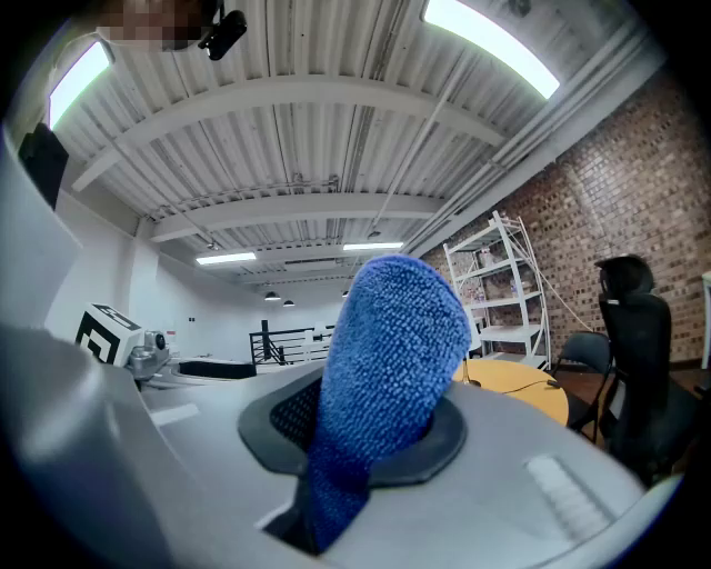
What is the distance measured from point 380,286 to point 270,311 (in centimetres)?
521.3

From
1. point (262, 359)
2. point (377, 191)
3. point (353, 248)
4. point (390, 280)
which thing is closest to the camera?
point (390, 280)

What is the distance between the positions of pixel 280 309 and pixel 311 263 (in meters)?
1.673

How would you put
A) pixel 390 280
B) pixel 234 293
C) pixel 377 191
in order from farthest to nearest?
1. pixel 234 293
2. pixel 377 191
3. pixel 390 280

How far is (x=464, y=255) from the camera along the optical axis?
263.1 cm

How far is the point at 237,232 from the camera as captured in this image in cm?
272.4

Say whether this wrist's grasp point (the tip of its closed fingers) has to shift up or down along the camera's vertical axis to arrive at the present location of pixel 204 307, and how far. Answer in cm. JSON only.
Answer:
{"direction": "down", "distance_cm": 61.5}

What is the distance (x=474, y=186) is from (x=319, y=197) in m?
2.183

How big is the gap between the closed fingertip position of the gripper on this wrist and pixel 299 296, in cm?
500.8

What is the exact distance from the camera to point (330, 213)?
7.398 ft

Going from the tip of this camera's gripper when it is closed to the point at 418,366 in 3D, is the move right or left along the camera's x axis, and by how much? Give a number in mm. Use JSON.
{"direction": "right", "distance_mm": 30}

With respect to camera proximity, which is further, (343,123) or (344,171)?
(344,171)

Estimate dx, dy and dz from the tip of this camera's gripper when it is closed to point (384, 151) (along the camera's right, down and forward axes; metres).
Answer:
(0.342, -1.572, 1.591)

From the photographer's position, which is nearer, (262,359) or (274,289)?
(262,359)

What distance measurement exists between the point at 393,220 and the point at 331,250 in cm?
161.3

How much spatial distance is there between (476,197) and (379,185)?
1.531 meters

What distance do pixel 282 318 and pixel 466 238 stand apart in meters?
4.869

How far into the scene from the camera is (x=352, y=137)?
4.817 feet

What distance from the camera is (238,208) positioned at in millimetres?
1976

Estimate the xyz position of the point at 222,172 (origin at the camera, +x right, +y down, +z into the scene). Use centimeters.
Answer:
(-163.0, -129.8, 150.7)

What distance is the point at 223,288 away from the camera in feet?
12.790

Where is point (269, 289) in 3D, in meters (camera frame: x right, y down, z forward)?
(-2.617, 0.305, 4.685)

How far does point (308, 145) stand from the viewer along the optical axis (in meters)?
1.491

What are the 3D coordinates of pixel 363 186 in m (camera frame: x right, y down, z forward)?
(0.104, -1.369, 2.274)

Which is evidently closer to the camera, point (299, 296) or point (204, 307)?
point (204, 307)

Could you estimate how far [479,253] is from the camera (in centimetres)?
236.2

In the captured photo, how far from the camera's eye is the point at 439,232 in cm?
316.3
